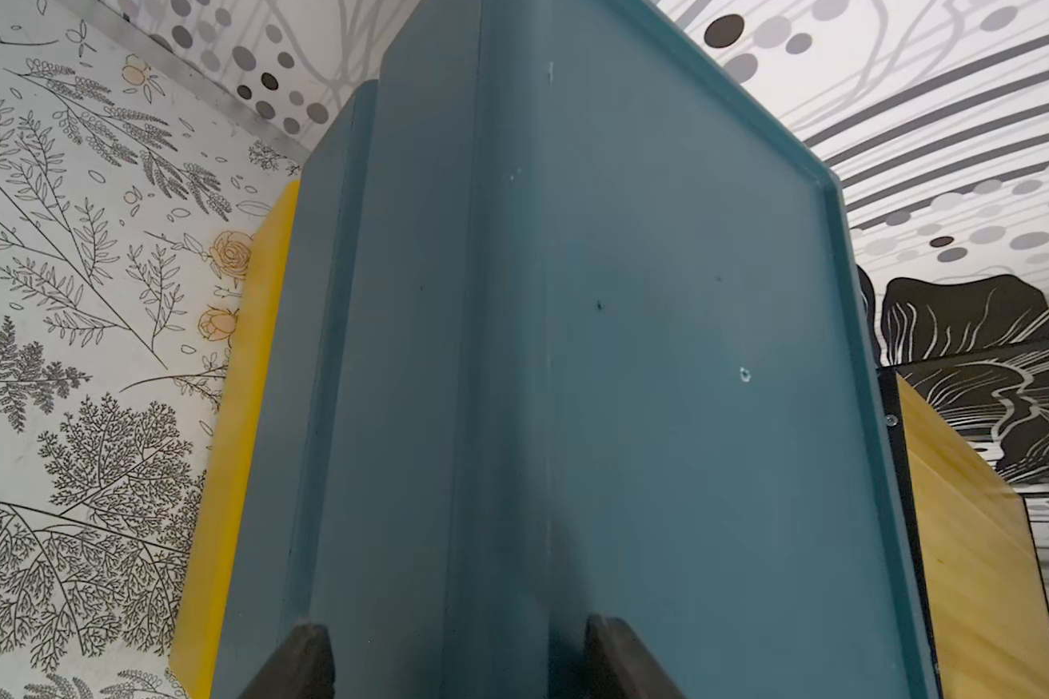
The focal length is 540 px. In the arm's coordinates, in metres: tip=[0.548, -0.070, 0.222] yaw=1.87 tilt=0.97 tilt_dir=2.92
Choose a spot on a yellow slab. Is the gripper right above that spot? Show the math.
Yellow slab: at (196, 620)
Where the gripper would land: (447, 641)
Offset right in the picture ≈ -0.005 m
Offset up in the picture ≈ -0.013 m (as if seen from straight overhead; perspective puts the point's pixel above the landing spot)
Picture right, in the arm's axes = (cos(yaw), sin(yaw)) = (cos(1.87), sin(1.87)) = (-0.295, 0.956)
Picture up, in the arm's axes = (-sin(yaw), cos(yaw)) = (-0.956, -0.295)
Move = offset right * picture right + offset up * picture up = -0.005 * (-0.295, 0.956) + (-0.013) * (-0.956, -0.295) = (0.014, -0.001) m
Target = tip + move = (0.548, -0.070) + (0.014, -0.001) = (0.562, -0.071) m
Length of the move = sqrt(0.014^2 + (-0.001)^2) = 0.014 m
Lined up (within 0.02 m)? 0.014 < 0.02, so yes
